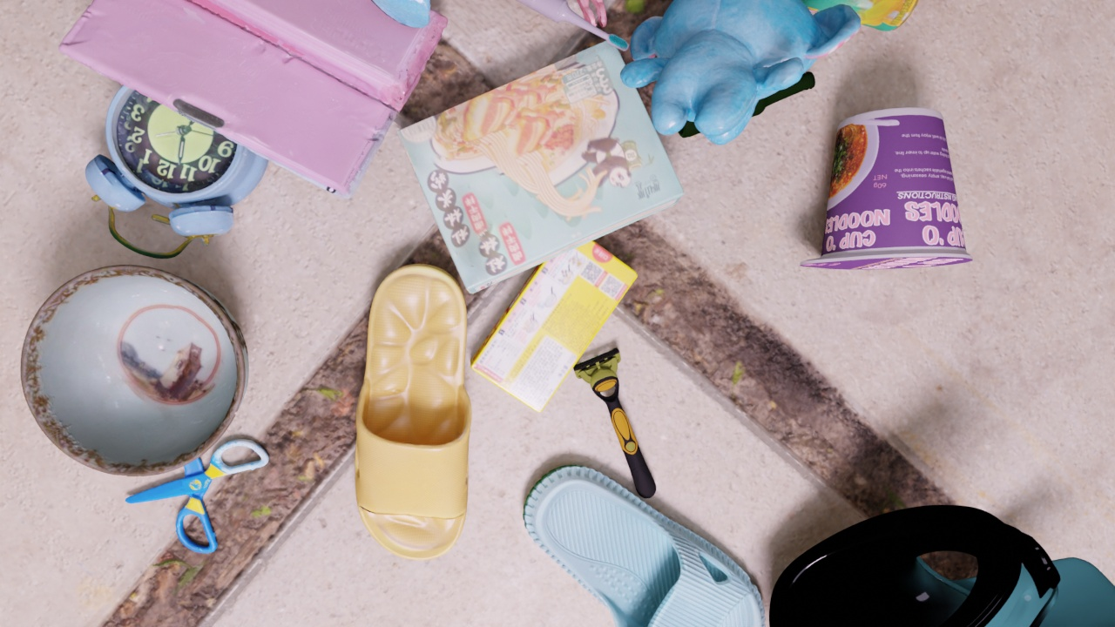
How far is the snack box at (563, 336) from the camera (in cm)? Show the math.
Endpoints: (602, 246), (501, 390)
Actual span ≈ 15.3 cm
Span in pixels = sqrt((602 - 501)^2 + (390 - 246)^2) = 176 px
Focal length ≈ 800 px
Depth = focal length * actual span / span in pixels = 800 * 15.3 / 176 = 69.5 cm
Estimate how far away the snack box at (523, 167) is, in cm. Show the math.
Endpoints: (430, 211), (649, 113)
Actual span ≈ 19.7 cm
Span in pixels = sqrt((649 - 430)^2 + (211 - 113)^2) = 240 px
Depth = focal length * actual span / span in pixels = 800 * 19.7 / 240 = 65.7 cm
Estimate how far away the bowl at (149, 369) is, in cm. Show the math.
Endpoints: (21, 369), (248, 369)
Actual span ≈ 18.0 cm
Span in pixels = 248 - 21 = 227 px
Depth = focal length * actual span / span in pixels = 800 * 18.0 / 227 = 63.4 cm
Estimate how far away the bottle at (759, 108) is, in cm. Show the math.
Endpoints: (680, 136), (815, 80)
Actual span ≈ 12.5 cm
Span in pixels = sqrt((815 - 680)^2 + (136 - 80)^2) = 146 px
Depth = focal length * actual span / span in pixels = 800 * 12.5 / 146 = 68.5 cm
